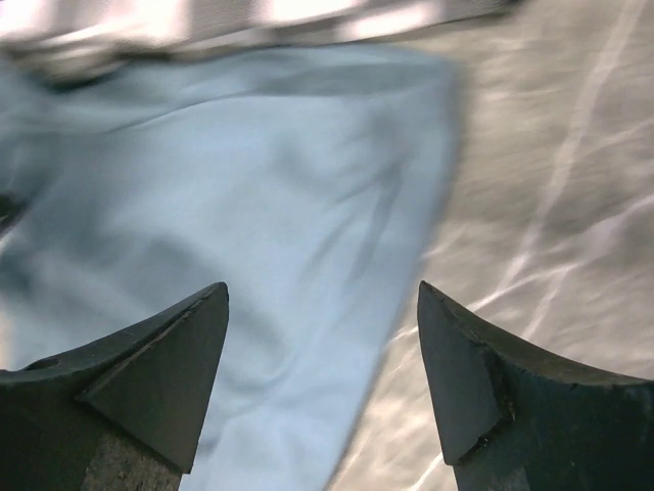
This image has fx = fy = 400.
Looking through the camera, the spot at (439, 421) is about 11.6 centimeters away.
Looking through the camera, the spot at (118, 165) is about 23.5 centimeters away.
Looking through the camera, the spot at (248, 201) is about 22.5 centimeters away.
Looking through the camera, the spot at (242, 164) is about 22.0 centimeters away.
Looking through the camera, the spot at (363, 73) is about 18.5 centimeters away.
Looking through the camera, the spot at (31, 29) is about 18.6 centimeters away.
